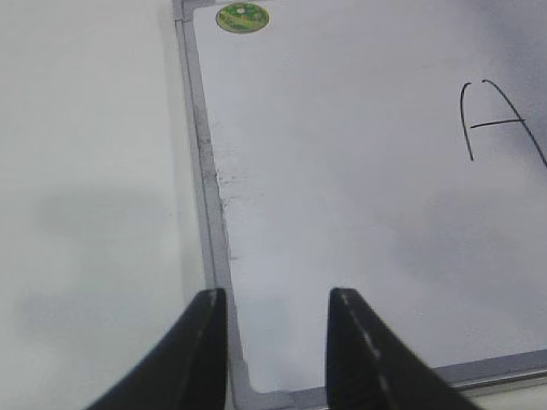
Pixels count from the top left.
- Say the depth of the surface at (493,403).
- about 335 millimeters
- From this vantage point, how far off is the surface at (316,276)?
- about 381 millimeters
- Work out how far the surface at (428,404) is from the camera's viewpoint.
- about 75 millimeters
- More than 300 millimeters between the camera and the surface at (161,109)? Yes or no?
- yes
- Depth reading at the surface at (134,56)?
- about 536 millimeters
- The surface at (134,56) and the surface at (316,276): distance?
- about 308 millimeters
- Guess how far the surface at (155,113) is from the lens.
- about 485 millimeters
